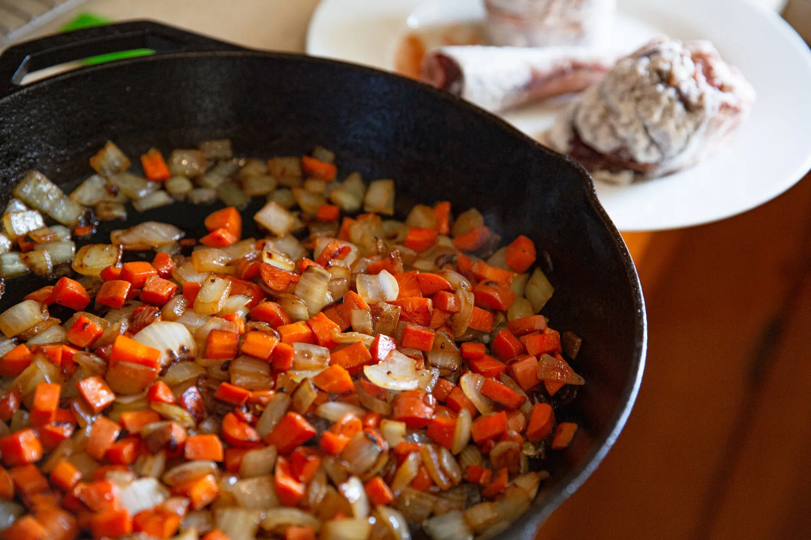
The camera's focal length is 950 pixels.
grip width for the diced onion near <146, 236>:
1.2 cm
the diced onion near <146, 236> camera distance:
40.5 cm
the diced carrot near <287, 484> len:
1.7 cm
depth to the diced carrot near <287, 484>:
32.3 cm
